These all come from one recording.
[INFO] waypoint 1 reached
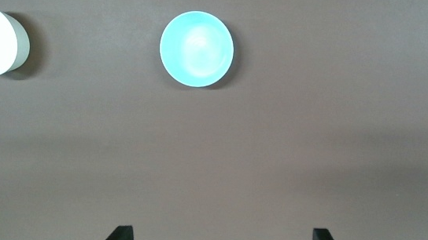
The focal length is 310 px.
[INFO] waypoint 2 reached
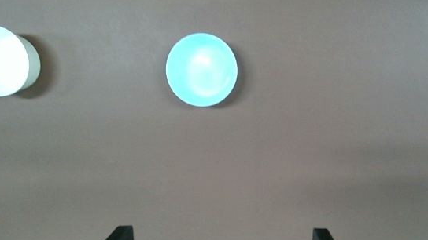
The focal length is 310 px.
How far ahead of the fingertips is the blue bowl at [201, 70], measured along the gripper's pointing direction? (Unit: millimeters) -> 390 millimeters
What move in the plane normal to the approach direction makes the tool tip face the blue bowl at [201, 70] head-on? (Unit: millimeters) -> 63 millimeters left, then 111 millimeters up
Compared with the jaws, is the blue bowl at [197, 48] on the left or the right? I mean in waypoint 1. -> Left
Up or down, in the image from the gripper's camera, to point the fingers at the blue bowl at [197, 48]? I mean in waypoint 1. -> Up
